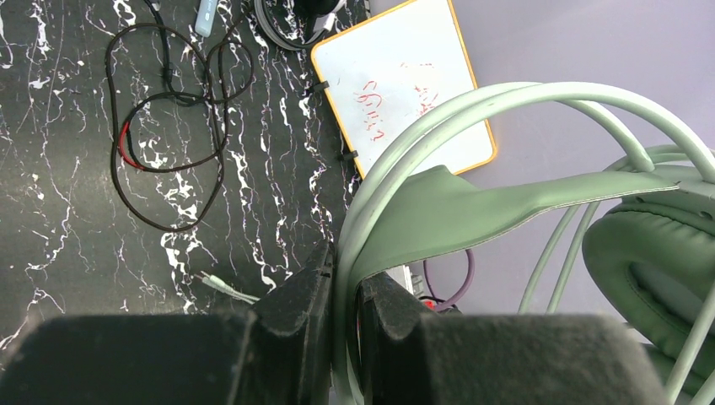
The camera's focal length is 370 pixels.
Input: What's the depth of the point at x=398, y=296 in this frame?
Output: 3.6 in or so.
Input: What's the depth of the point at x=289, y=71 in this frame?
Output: 27.4 in or so.
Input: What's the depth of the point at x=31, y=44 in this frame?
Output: 16.6 in or so.
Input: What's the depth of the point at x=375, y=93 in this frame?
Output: 28.7 in or so.
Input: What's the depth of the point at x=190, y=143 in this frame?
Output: 21.6 in or so.
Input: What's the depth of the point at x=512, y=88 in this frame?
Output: 4.8 in or so.
